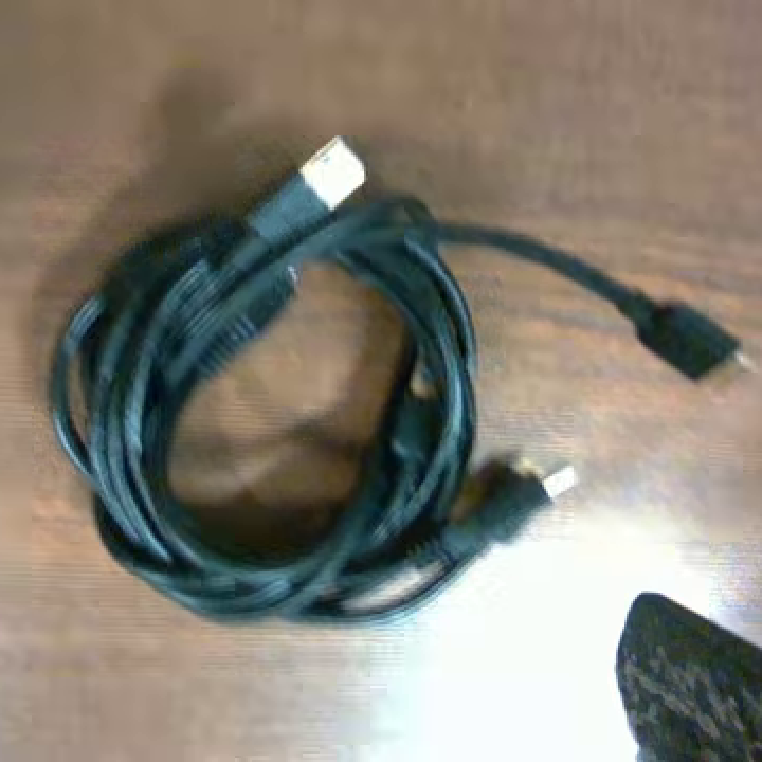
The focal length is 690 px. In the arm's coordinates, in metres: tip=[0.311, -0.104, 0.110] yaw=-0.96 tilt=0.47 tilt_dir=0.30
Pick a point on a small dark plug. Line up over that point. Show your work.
Small dark plug: at (699, 343)
Going straight down, the gripper lands at: (242, 484)
Gap right in the picture ≈ 0.143 m
Gap up in the picture ≈ 0.045 m
Picture right, in the arm's axes = (cos(yaw), sin(yaw)) = (cos(-0.96), sin(-0.96)) = (0.574, -0.819)
Picture up, in the arm's axes = (-sin(yaw), cos(yaw)) = (0.819, 0.574)
Move = gap right · picture right + gap up · picture up = 0.143 · (0.574, -0.819) + 0.045 · (0.819, 0.574) = (0.119, -0.091) m
New position = tip + move = (0.311, -0.104) + (0.119, -0.091) = (0.430, -0.195) m
Distance to move = √(0.119² + (-0.091)²) = 0.150 m
Lined up to begin with (within 0.02 m)? 0.150 ≥ 0.02, so no
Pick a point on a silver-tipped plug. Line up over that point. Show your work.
Silver-tipped plug: at (329, 170)
Going straight down, the gripper lands at: (242, 484)
Gap right in the picture ≈ 0.022 m
Gap up in the picture ≈ 0.093 m
Picture right, in the arm's axes = (cos(yaw), sin(yaw)) = (cos(-0.96), sin(-0.96)) = (0.574, -0.819)
Picture up, in the arm's axes = (-sin(yaw), cos(yaw)) = (0.819, 0.574)
Move = gap right · picture right + gap up · picture up = 0.022 · (0.574, -0.819) + 0.093 · (0.819, 0.574) = (0.089, 0.035) m
New position = tip + move = (0.311, -0.104) + (0.089, 0.035) = (0.400, -0.069) m
Distance to move = √(0.089² + 0.035²) = 0.096 m
Lined up to begin with (within 0.02 m)? 0.096 ≥ 0.02, so no
